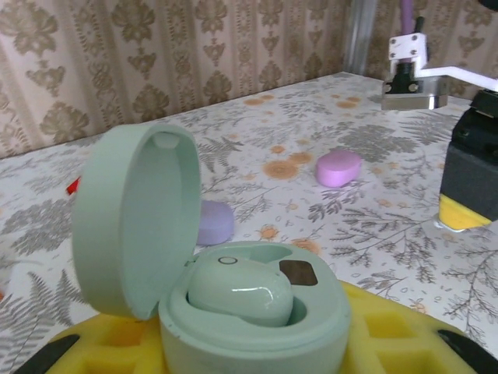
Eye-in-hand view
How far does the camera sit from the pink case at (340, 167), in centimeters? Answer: From the lens, the pink case at (340, 167) is about 34.4 cm away.
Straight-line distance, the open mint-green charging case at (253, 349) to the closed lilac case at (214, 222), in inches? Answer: The vector from the open mint-green charging case at (253, 349) to the closed lilac case at (214, 222) has a length of 8.8 in.
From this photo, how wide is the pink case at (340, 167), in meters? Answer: To grasp the pink case at (340, 167), the gripper must open about 0.053 m.
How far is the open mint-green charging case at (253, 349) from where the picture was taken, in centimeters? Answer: The range from the camera to the open mint-green charging case at (253, 349) is 4.6 cm.
